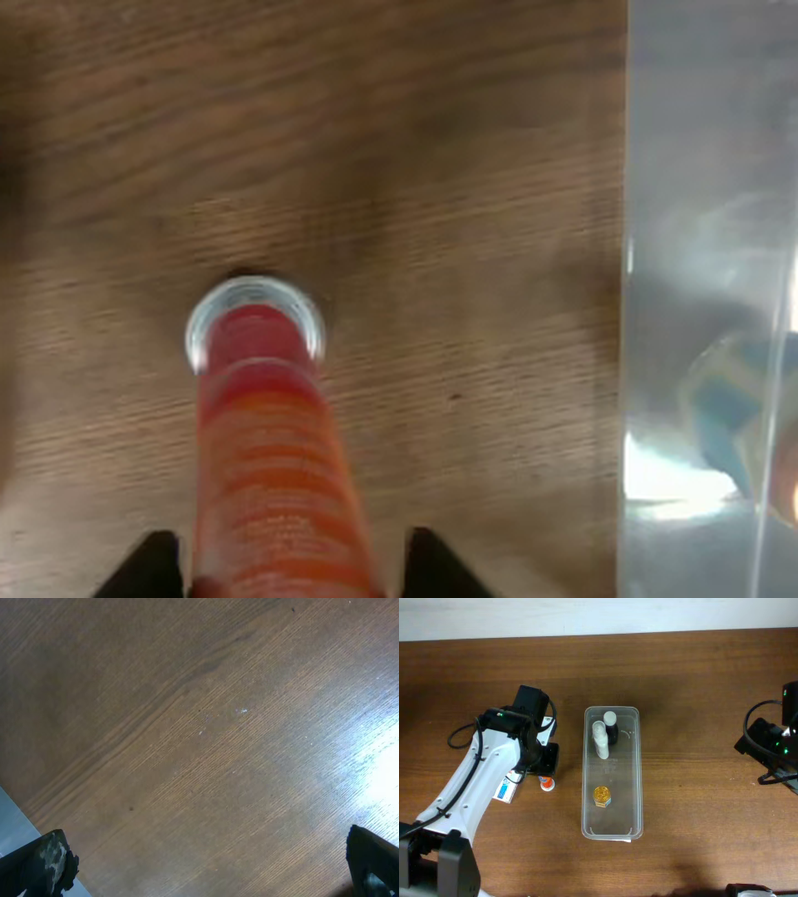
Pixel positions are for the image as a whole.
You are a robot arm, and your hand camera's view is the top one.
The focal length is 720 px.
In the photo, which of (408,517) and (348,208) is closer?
(348,208)

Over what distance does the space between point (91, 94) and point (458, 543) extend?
168mm

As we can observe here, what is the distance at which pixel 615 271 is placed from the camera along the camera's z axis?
0.208 meters

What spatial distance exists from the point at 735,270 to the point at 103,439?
184 mm

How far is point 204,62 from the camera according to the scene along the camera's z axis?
0.552ft

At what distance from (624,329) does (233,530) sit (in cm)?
15.0

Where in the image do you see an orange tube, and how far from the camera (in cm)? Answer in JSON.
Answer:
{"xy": [253, 425], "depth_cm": 11.9}

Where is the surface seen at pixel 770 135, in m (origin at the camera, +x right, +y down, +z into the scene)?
(0.097, -0.043, 0.204)

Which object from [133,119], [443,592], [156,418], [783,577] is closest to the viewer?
[443,592]

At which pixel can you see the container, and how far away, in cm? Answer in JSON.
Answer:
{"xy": [742, 204], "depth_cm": 20.9}

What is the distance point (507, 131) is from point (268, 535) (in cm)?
13.1

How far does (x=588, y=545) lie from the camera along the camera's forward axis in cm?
23.7

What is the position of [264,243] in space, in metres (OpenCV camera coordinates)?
(-0.035, -0.014, 0.185)

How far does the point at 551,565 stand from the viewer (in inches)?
9.33

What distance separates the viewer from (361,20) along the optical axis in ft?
0.568

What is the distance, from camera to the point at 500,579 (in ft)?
0.770

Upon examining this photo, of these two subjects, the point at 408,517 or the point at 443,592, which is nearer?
the point at 443,592

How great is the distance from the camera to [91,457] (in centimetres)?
19.3

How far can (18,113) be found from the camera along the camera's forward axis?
0.162m
